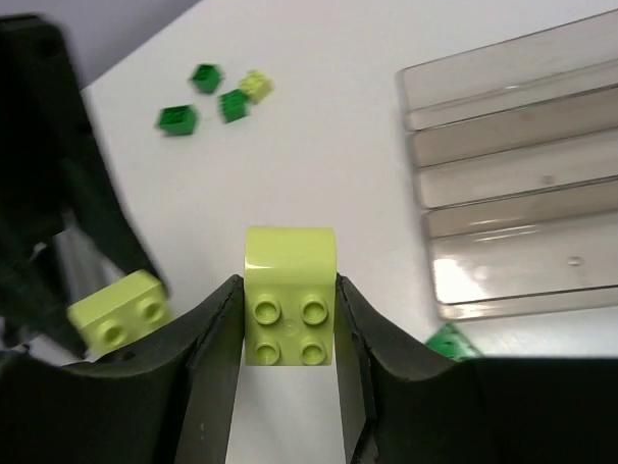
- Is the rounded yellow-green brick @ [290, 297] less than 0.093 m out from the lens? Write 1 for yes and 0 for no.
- 0
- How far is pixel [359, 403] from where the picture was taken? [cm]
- 7.5 cm
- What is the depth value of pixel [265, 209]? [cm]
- 44.9 cm
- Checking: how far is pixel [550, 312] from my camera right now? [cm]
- 31.6 cm
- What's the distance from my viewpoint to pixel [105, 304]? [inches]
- 6.0 in
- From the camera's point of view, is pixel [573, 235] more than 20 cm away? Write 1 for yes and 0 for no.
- 1
